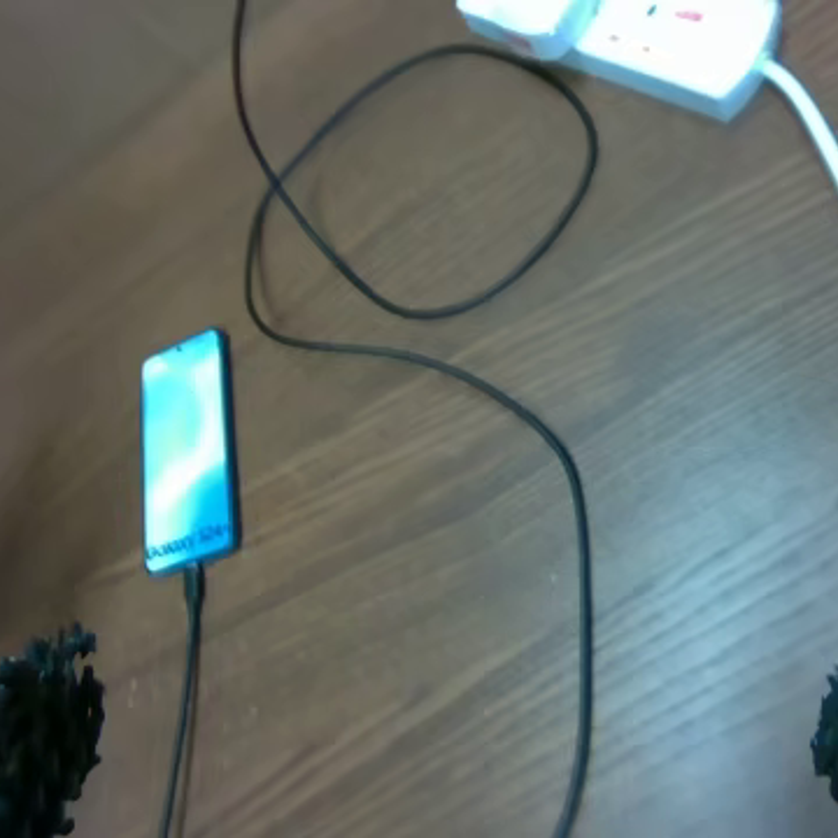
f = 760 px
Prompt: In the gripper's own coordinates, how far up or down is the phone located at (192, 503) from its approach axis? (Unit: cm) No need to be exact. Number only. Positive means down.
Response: 18

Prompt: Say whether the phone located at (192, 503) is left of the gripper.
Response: Yes

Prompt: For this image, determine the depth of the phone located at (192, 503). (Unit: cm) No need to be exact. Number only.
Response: 49

